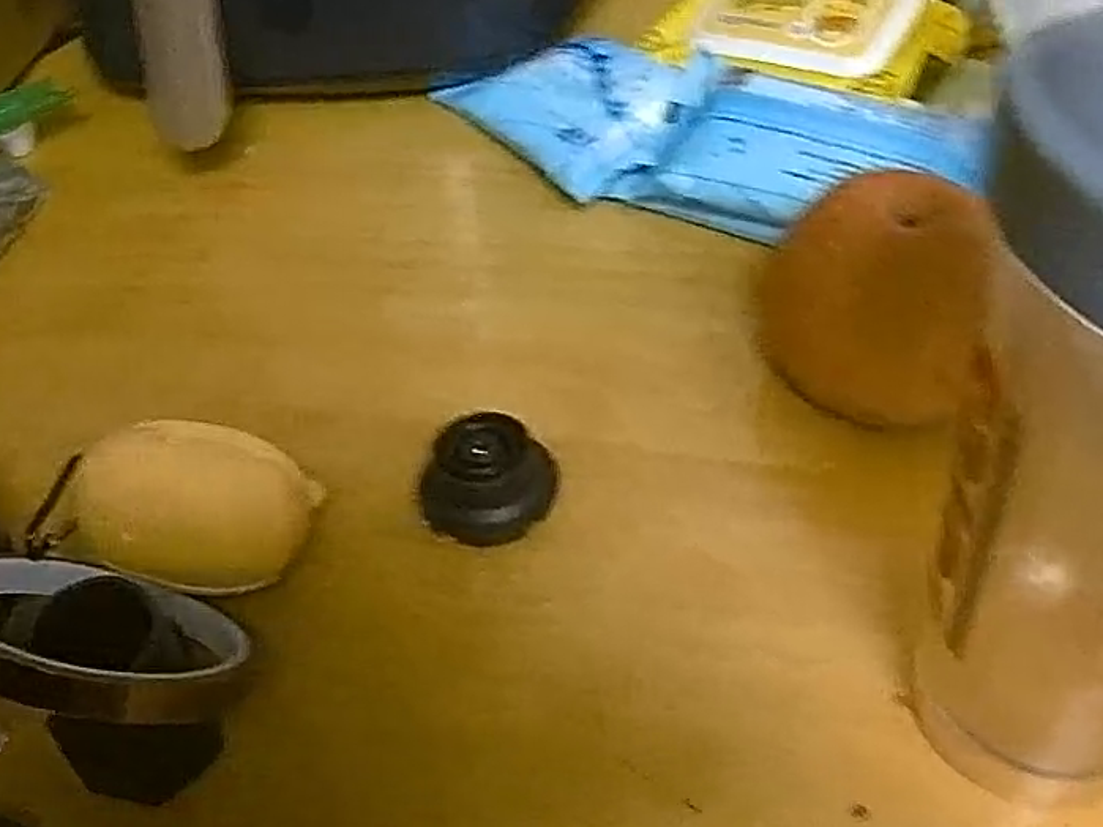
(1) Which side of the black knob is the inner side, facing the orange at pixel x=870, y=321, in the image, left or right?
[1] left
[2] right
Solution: [2] right
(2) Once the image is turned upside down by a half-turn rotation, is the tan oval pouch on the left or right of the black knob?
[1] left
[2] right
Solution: [2] right
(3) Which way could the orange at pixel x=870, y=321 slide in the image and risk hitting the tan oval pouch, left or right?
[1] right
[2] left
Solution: [2] left
